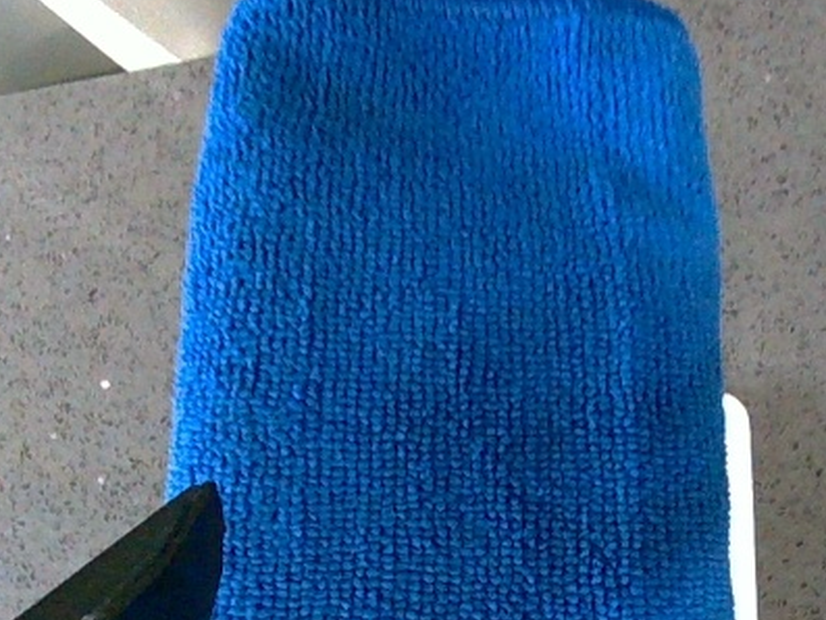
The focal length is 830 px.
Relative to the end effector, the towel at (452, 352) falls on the left.
